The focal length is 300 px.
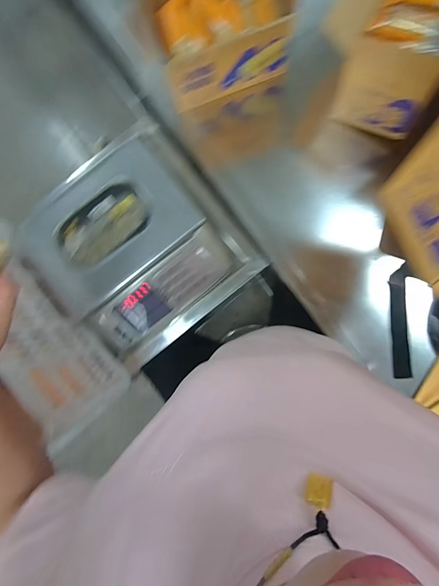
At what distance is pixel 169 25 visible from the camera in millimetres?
527

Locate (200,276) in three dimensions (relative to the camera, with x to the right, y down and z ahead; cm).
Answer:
(-3.9, -3.5, 62.8)

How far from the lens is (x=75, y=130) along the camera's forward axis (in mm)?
1265

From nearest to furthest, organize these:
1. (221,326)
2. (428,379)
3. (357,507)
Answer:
(357,507) < (428,379) < (221,326)

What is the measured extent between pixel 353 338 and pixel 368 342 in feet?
0.095

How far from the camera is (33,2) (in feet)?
3.632

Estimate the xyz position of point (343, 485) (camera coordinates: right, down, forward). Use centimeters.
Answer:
(8.0, 12.4, 19.5)

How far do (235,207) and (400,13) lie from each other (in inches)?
15.80

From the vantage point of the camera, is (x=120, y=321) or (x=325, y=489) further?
(x=120, y=321)

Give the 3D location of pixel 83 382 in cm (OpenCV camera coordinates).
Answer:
(-22.3, 14.6, 49.7)

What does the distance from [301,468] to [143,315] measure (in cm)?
47.8

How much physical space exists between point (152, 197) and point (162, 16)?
29.5 cm

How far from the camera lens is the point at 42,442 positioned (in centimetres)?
36.3

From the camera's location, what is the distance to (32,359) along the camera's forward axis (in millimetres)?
446

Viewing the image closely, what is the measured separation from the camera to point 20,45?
1.164 meters

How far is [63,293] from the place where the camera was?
589 millimetres

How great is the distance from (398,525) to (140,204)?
57.1cm

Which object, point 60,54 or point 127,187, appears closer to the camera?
point 127,187

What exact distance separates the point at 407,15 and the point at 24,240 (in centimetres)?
77.1

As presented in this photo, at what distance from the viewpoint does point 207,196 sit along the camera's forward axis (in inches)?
24.10

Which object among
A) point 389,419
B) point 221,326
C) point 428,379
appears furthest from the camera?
point 221,326

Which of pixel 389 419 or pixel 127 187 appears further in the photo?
pixel 127 187

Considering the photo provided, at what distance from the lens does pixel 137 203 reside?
1.922 feet
